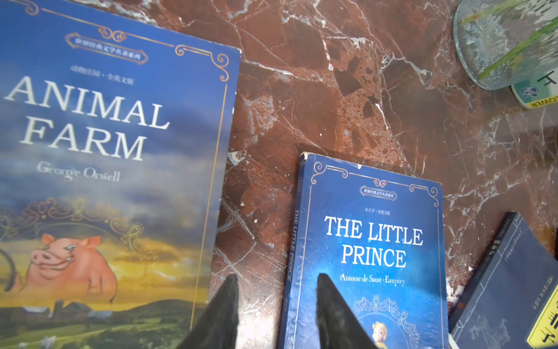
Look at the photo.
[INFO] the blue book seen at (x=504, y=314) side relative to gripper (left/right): right
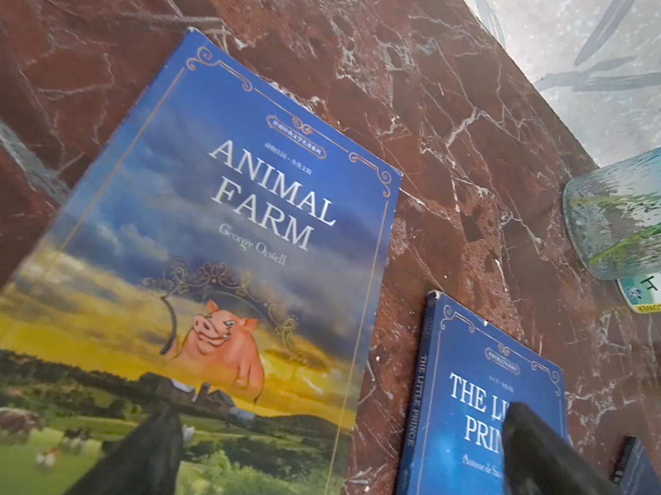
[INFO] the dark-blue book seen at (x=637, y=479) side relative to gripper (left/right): right
